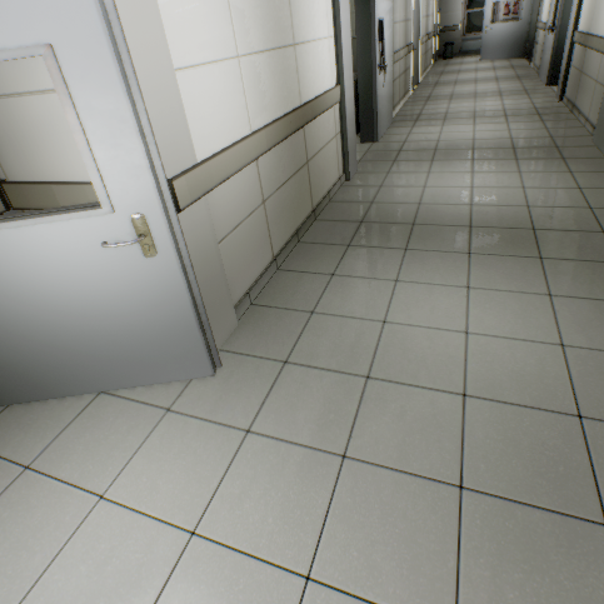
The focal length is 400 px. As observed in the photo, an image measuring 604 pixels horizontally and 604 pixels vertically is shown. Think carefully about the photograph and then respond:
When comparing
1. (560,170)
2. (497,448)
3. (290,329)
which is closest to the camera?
(497,448)

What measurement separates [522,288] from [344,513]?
1.96 metres

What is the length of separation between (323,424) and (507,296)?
1570mm

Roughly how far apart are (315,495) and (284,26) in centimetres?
323

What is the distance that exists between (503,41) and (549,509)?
51.4ft

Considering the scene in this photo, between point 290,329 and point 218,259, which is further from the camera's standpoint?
point 290,329

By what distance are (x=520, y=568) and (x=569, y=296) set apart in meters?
1.79

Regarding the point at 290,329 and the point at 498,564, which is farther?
the point at 290,329

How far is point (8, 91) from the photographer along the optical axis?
1985 mm

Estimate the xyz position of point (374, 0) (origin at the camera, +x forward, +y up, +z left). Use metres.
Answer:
(5.15, 4.15, -1.00)

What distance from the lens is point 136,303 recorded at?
6.77 feet

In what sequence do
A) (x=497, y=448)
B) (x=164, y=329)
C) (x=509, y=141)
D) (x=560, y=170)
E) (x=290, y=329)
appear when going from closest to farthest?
1. (x=497, y=448)
2. (x=164, y=329)
3. (x=290, y=329)
4. (x=560, y=170)
5. (x=509, y=141)

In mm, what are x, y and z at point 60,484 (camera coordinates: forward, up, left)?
(1977, -855, 1147)

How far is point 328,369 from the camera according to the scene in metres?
2.38

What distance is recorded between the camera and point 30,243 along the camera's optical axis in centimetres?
183

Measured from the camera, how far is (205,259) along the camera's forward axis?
7.72 feet

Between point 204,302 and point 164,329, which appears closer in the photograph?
point 164,329

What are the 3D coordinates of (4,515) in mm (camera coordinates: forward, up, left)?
(1884, -951, 1340)

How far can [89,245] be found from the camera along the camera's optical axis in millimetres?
1857

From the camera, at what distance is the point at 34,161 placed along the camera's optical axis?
7.27 feet

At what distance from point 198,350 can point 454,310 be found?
1.65 m

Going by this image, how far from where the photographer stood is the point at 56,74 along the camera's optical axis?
1.43 m

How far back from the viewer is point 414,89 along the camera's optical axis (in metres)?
10.2
